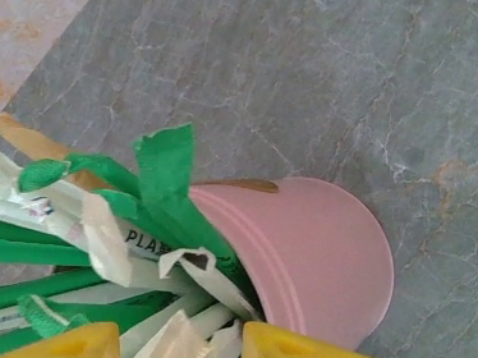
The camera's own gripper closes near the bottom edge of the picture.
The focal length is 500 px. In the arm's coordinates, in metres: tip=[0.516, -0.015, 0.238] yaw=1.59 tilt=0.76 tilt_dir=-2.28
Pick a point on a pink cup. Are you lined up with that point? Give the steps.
Pink cup: at (312, 248)
Going straight down, the gripper lands at: (413, 231)
Error right in the picture ≈ -0.016 m
Error up in the picture ≈ 0.003 m
Picture right, in the arm's axes = (cos(yaw), sin(yaw)) = (cos(1.59), sin(1.59)) = (-0.019, 1.000)
Picture up, in the arm's axes = (-sin(yaw), cos(yaw)) = (-1.000, -0.019)
Move = error right × picture right + error up × picture up = -0.016 × (-0.019, 1.000) + 0.003 × (-1.000, -0.019) = (-0.003, -0.016) m
Target = tip + move = (0.516, -0.015) + (-0.003, -0.016) = (0.513, -0.031) m
Length of the move = √((-0.003)² + (-0.016)²) = 0.016 m
Lined up (within 0.02 m)? 0.016 < 0.02, so yes
